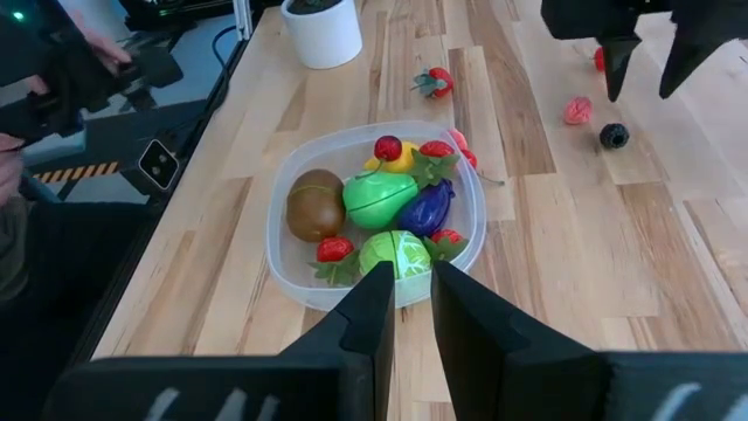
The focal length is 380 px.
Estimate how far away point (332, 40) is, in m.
0.496
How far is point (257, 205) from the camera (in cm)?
38.8
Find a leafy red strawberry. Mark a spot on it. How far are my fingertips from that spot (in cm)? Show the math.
Where the fingertips would meet: pixel (419, 278), depth ≈ 10.9 cm
Leafy red strawberry: pixel (435, 83), depth ≈ 42.4 cm
Forward = object depth - fingertip depth = 42.4 - 10.9 = 31.5 cm
Right of the fingertips ≈ 4.9 cm
Down from the fingertips ≈ -16.2 cm
Straight-line distance = sqrt(forward^2 + right^2 + down^2) = sqrt(31.5^2 + 4.9^2 + (-16.2)^2) = 35.8 cm
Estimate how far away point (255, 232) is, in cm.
36.7
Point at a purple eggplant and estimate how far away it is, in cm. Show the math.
Location: (422, 218)
Edge pixels: (408, 230), (452, 189)
Span in pixels = sqrt((452 - 408)^2 + (230 - 189)^2) = 60 px
Physical span ≈ 4.8 cm
Depth = focal length * physical span / span in pixels = 380 * 4.8 / 60 = 30.4 cm
